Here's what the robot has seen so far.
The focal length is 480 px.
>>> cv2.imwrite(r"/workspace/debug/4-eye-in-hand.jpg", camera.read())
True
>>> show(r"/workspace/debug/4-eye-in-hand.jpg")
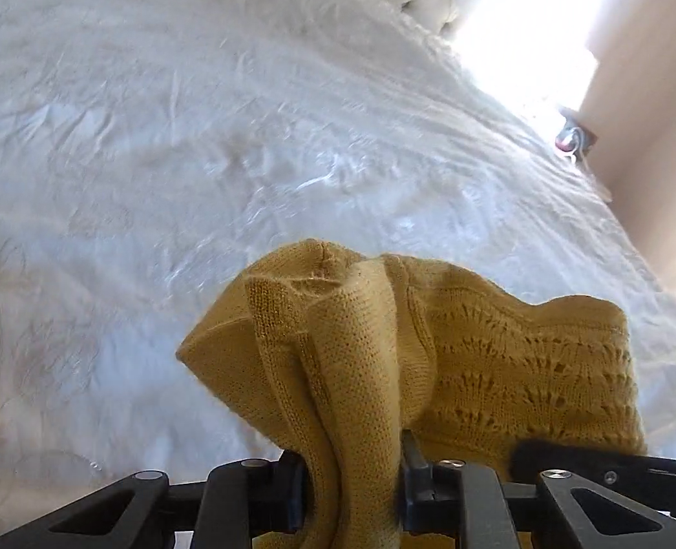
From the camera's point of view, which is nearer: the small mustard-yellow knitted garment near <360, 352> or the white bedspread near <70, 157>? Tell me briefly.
The small mustard-yellow knitted garment is closer.
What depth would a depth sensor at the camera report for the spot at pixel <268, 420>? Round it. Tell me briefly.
Estimated at 11 centimeters.
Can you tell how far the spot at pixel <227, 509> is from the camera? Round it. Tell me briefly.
Roughly 8 centimeters from the viewpoint.
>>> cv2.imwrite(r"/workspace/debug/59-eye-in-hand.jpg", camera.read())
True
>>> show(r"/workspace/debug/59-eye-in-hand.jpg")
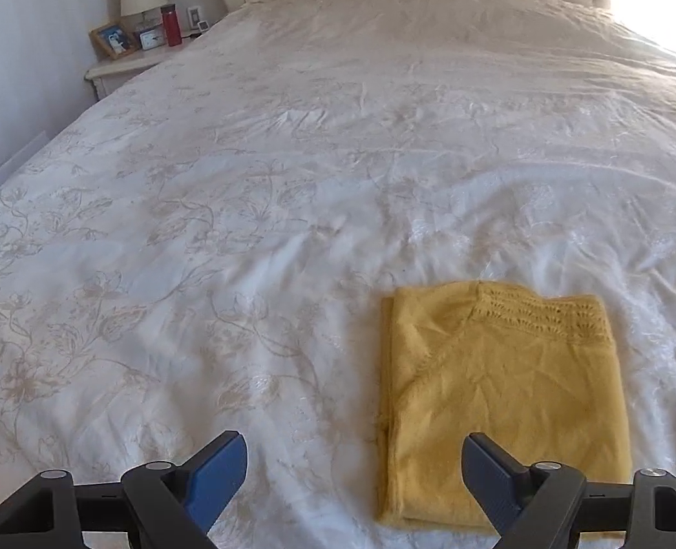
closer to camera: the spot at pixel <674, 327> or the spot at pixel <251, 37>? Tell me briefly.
The spot at pixel <674, 327> is closest.
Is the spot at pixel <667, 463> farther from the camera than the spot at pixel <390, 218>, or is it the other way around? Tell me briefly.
The spot at pixel <390, 218>, I'd say.
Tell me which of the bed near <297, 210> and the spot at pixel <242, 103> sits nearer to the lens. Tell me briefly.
Looks like the bed near <297, 210>.
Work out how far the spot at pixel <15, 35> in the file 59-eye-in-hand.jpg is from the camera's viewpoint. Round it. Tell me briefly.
Somewhere near 130 centimeters.
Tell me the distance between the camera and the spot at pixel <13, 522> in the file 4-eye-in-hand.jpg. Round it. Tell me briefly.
Roughly 17 centimeters.
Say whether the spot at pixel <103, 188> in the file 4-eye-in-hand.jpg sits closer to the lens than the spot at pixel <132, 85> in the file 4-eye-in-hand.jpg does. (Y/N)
Y
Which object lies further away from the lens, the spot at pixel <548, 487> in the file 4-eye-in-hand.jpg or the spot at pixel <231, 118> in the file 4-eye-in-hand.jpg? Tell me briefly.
I think the spot at pixel <231, 118> in the file 4-eye-in-hand.jpg.
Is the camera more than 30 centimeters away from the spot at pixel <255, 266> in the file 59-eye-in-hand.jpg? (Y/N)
Y
